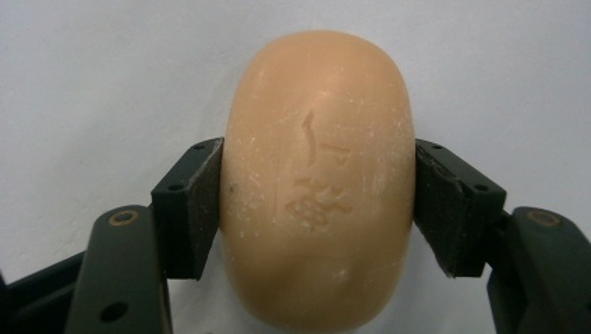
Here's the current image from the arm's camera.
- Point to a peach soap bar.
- (318, 173)
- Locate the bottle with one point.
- I can't answer that: there isn't a bottle in the photo.
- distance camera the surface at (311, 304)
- 7.5 centimetres
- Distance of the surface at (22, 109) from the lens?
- 11.0 centimetres
